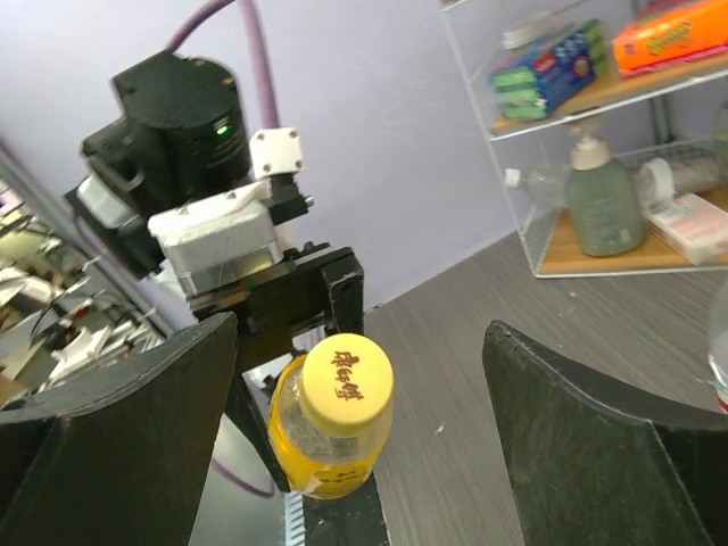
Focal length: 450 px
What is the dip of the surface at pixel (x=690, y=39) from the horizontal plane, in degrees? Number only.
82
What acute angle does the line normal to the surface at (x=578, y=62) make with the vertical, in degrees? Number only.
88
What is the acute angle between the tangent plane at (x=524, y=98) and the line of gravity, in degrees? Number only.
6
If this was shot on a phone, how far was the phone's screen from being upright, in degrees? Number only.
29
